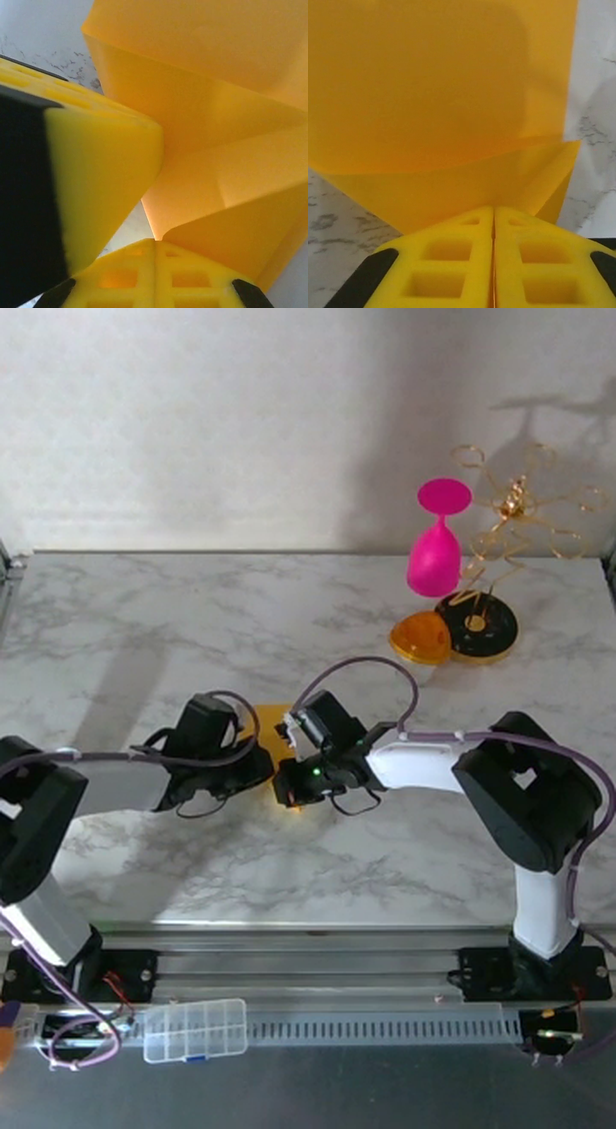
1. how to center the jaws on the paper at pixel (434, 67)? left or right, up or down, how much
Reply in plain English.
The offset is 2 centimetres to the left and 5 centimetres up.
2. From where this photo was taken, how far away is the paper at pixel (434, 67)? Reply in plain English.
Depth: 8 centimetres.
